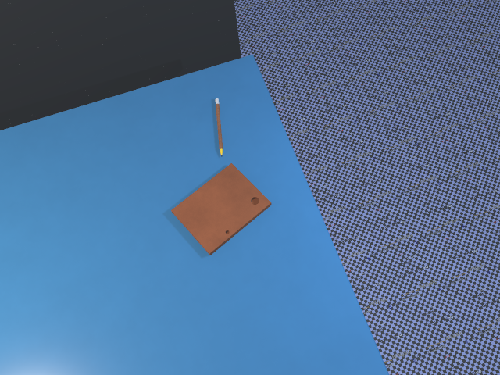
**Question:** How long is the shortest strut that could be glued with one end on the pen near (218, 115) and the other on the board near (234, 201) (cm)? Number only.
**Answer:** 2.6

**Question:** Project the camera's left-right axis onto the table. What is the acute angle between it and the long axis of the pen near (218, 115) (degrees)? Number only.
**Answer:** 84

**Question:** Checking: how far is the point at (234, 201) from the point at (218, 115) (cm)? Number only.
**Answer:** 20.2

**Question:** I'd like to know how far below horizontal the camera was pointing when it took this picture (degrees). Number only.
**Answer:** 63

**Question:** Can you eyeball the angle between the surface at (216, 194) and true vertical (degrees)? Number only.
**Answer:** 90

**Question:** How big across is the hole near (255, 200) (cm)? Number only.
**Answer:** 1.6

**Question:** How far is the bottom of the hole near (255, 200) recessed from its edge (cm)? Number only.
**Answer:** 0.9

